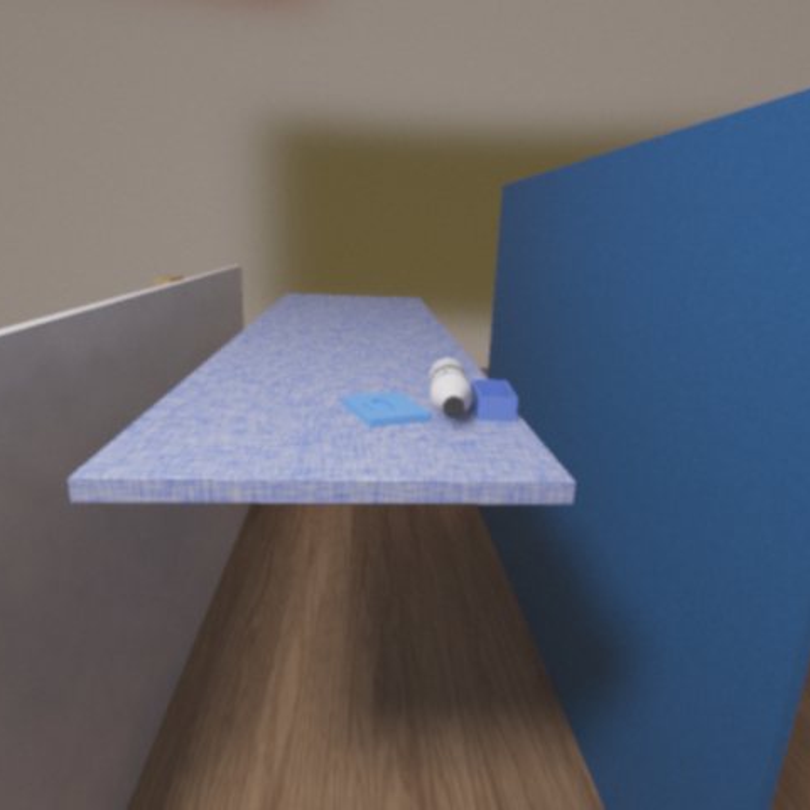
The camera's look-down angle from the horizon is 16 degrees.
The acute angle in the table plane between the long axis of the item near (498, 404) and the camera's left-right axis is 89 degrees.
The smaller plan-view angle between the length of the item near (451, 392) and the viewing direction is 1 degree.
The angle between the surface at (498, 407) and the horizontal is 89 degrees.
